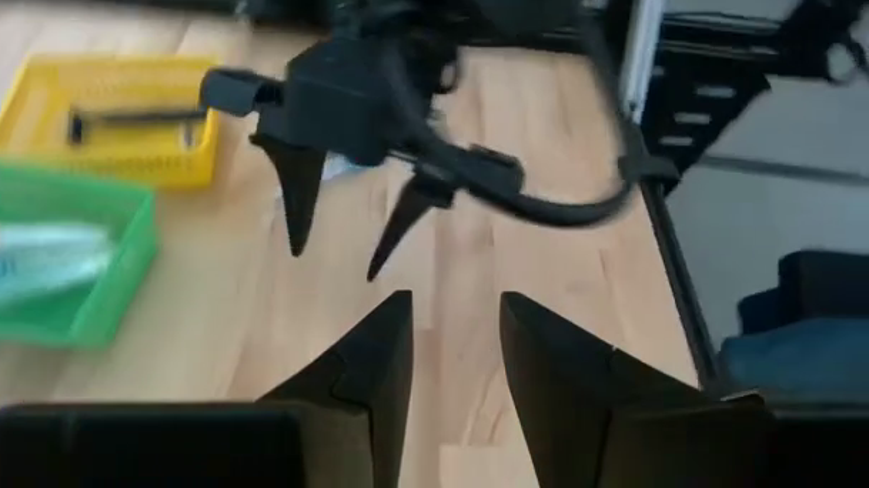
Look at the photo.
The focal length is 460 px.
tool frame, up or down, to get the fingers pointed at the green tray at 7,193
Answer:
down
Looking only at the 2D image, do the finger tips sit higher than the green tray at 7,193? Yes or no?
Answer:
no
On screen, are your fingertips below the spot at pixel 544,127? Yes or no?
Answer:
yes
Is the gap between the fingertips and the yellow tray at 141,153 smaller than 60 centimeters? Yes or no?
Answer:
yes
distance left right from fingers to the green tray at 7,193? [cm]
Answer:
left by 30.8 centimeters
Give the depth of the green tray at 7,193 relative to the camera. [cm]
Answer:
33.2 centimeters
